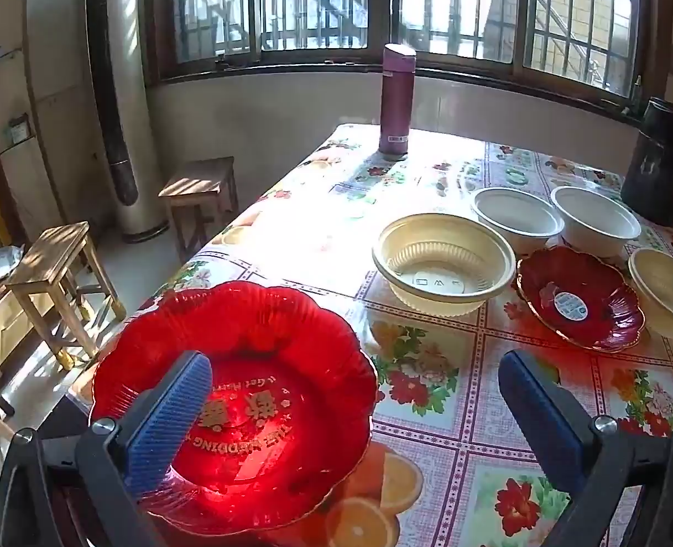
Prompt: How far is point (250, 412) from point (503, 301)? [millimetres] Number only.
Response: 257

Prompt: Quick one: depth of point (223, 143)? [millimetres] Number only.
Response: 1640

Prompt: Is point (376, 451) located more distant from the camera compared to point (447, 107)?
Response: no

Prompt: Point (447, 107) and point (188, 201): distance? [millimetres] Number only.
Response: 1084

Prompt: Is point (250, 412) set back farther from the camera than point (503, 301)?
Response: no

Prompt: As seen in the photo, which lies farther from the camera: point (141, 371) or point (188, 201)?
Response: point (188, 201)

